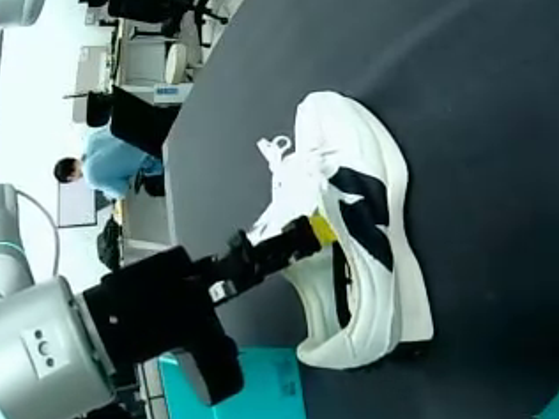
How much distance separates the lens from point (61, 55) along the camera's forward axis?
130.03 inches

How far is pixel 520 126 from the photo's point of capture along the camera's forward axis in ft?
0.790

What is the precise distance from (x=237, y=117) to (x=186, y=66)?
7.420ft

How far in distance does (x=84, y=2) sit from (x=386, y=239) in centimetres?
486.1

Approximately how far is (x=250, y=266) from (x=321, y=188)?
98 mm

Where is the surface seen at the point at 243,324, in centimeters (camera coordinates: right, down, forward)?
(-6.8, 21.3, 67.0)

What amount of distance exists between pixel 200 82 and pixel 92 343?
78.9 cm

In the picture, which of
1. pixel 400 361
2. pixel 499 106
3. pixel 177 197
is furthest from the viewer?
pixel 177 197

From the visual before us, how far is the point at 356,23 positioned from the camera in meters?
0.402

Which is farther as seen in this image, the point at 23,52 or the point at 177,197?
the point at 23,52

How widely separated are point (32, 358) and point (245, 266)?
161 mm

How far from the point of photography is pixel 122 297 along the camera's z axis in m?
0.219

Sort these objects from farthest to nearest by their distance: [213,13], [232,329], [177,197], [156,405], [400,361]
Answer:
[213,13] > [156,405] > [177,197] > [232,329] > [400,361]

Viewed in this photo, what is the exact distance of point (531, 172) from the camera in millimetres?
234

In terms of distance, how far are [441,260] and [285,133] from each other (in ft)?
1.004

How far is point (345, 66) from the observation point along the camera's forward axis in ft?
1.381

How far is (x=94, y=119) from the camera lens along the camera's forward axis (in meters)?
1.935

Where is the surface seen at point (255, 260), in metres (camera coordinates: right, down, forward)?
(-0.018, 0.039, 0.283)

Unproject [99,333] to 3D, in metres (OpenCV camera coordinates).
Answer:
(-0.113, 0.073, 0.205)

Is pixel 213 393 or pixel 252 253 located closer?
pixel 213 393

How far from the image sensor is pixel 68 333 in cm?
18.3

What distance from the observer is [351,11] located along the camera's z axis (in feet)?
1.340

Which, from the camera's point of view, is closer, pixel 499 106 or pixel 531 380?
pixel 531 380
